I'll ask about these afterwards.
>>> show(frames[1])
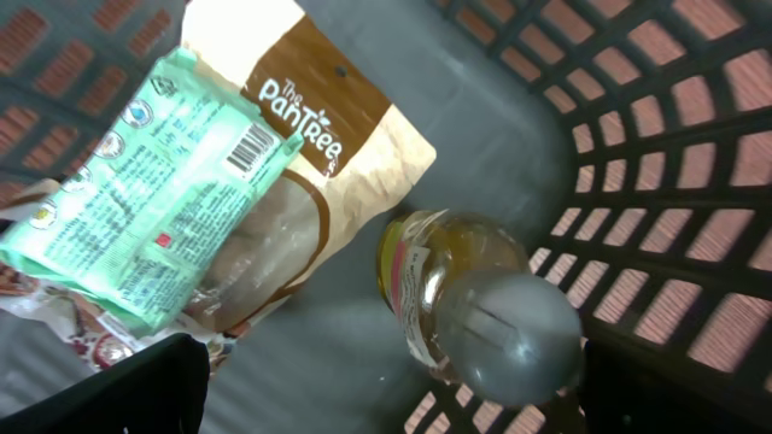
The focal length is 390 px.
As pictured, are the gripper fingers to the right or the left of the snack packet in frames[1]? Right
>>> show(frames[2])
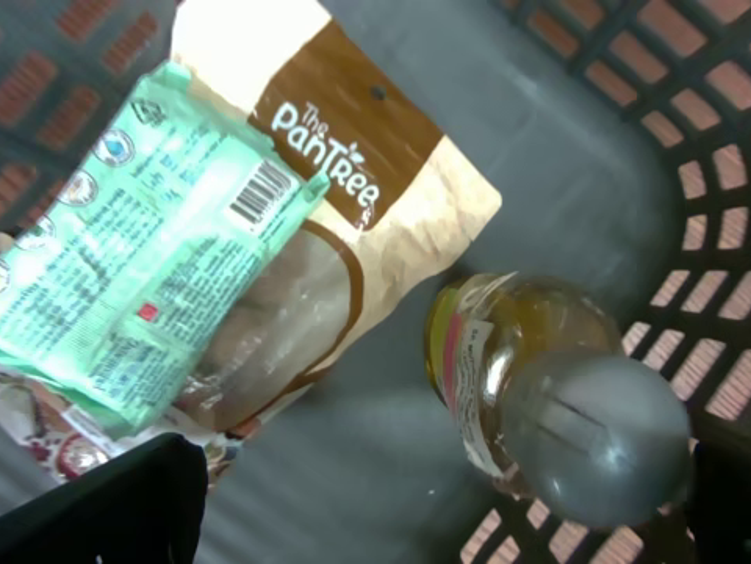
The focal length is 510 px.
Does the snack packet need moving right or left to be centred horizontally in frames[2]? Right
